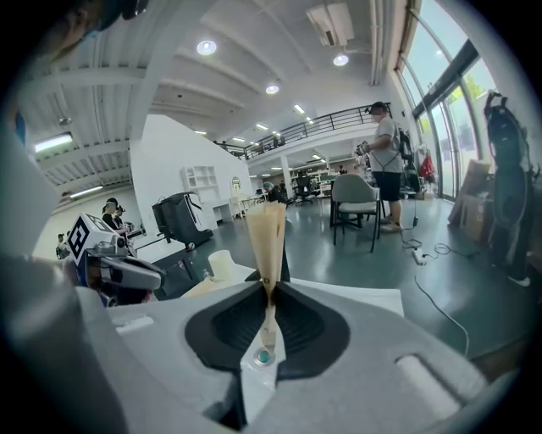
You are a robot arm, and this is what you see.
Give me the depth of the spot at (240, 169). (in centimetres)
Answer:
499.1
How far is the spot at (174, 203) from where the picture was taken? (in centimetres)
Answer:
192.4
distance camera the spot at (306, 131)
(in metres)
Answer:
5.485
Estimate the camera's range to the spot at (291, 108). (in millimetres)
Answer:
5405
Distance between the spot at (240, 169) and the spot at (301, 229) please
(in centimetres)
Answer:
401.4
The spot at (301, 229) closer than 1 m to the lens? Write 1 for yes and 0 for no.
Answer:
0
